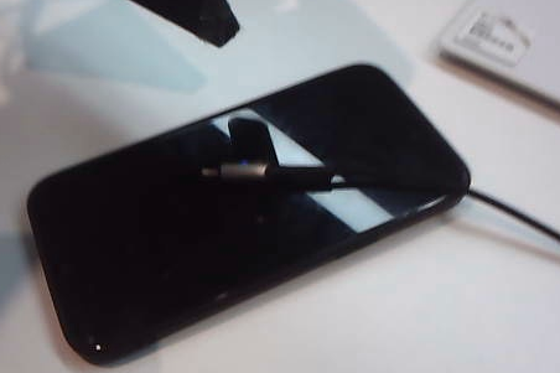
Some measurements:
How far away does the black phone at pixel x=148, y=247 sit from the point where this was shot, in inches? Roughly 8.1 inches from the viewpoint.
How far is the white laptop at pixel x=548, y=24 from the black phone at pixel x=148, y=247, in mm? 221 millimetres or so.
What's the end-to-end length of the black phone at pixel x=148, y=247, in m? Approximately 0.162 metres.
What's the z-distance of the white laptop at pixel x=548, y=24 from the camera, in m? It's about 0.276 metres away.
